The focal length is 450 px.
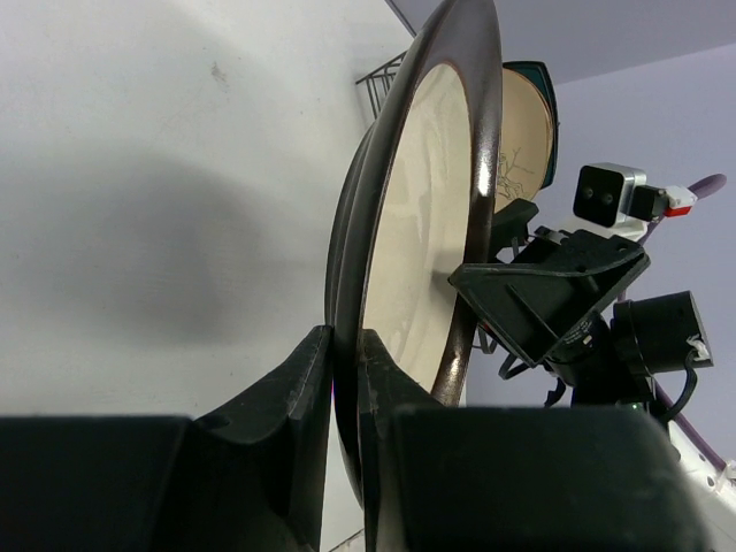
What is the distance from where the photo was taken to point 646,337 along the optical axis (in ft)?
1.042

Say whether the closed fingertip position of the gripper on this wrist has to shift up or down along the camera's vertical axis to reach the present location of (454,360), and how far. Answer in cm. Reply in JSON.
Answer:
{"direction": "down", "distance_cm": 3.0}

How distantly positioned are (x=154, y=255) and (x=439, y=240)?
0.646ft

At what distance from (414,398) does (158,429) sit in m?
0.059

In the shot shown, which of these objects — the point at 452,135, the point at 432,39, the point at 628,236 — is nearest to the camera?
the point at 432,39

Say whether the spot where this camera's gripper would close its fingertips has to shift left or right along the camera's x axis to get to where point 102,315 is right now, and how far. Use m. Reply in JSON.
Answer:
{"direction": "left", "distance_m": 0.156}

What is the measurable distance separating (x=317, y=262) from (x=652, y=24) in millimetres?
681

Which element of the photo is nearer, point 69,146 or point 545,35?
point 69,146

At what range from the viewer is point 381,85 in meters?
0.597

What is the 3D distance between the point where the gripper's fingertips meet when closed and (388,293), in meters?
0.046

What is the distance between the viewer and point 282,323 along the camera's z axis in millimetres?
420

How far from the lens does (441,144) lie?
0.213 meters

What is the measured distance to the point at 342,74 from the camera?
0.522m

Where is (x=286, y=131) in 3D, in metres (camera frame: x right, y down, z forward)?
(-0.074, -0.147, 0.435)

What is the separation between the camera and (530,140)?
0.551m

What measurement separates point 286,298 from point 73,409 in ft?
0.662

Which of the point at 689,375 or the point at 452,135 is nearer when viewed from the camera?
the point at 452,135

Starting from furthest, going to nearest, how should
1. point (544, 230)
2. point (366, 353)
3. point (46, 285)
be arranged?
point (544, 230) > point (46, 285) > point (366, 353)

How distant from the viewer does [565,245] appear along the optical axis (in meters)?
0.307

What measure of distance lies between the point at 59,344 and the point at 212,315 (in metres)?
0.111

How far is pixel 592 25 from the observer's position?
2.347ft

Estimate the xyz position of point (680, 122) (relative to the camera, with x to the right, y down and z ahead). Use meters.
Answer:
(0.555, -0.281, 0.775)

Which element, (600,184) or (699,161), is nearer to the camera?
(600,184)

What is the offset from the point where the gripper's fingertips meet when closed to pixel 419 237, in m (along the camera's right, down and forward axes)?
(0.032, -0.039, 0.065)

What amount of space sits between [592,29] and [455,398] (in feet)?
2.398

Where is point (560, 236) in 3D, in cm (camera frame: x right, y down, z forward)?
(14.5, -3.4, 32.8)

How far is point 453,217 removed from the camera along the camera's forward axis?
0.255 meters
